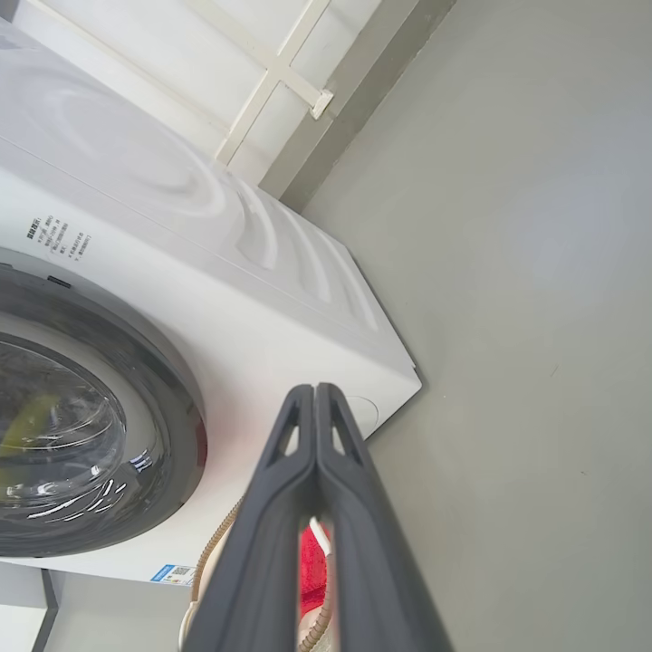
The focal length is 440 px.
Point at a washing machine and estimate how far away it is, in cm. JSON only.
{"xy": [37, 311], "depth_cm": 35.8}
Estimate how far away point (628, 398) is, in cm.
38.4
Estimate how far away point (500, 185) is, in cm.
61.3
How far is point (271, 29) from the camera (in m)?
0.96
